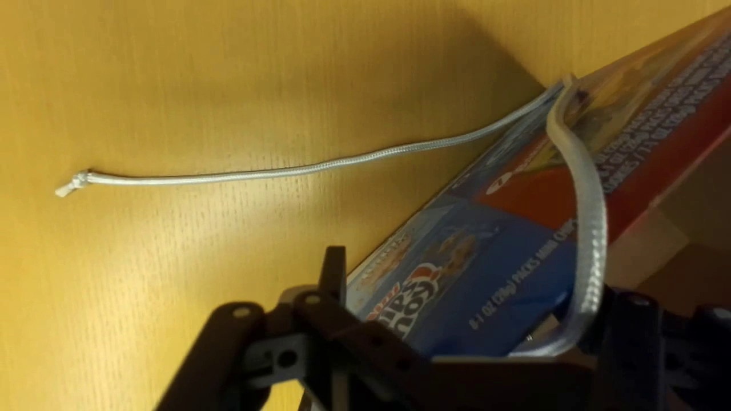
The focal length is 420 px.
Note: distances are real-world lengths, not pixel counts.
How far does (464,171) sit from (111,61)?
27.1 cm

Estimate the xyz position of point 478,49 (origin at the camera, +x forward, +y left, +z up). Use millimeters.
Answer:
(309, -82, 117)

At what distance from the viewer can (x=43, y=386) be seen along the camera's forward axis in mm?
339

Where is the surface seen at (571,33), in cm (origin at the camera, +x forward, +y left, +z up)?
(30.9, -15.1, 12.9)

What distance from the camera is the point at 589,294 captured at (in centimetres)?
12.3

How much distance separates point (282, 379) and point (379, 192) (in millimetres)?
220

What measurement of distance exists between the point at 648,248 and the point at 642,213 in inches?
9.69

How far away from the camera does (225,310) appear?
11.1 centimetres

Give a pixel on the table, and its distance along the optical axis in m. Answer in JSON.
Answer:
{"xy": [172, 274], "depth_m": 0.331}

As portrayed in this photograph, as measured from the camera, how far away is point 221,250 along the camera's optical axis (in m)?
0.329

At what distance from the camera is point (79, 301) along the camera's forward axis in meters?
0.330

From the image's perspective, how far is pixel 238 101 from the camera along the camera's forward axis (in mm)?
310

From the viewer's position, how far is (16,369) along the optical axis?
1.102ft

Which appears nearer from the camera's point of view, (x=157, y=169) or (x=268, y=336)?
(x=268, y=336)

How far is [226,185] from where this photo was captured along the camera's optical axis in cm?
32.0

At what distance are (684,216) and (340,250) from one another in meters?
0.293

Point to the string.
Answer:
(371,155)
